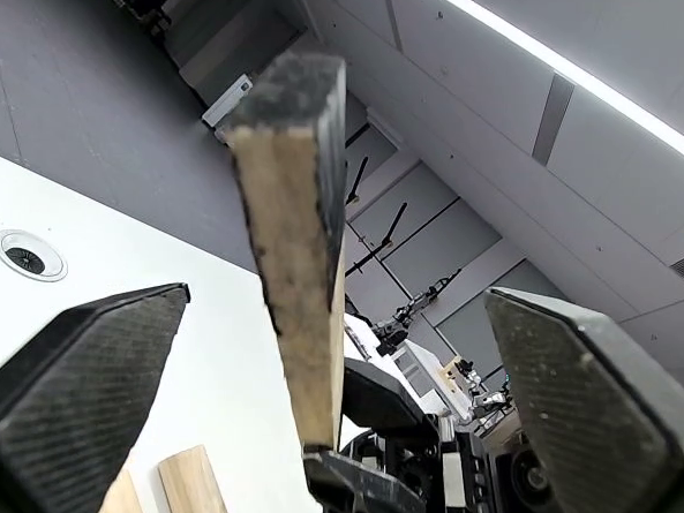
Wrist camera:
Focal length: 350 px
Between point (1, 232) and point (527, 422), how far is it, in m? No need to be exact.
0.41 metres
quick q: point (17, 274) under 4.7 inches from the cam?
No
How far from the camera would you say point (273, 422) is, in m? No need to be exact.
0.44 metres
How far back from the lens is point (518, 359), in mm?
75 millimetres
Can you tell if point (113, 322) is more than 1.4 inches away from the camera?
Yes
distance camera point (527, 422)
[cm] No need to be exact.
7 centimetres
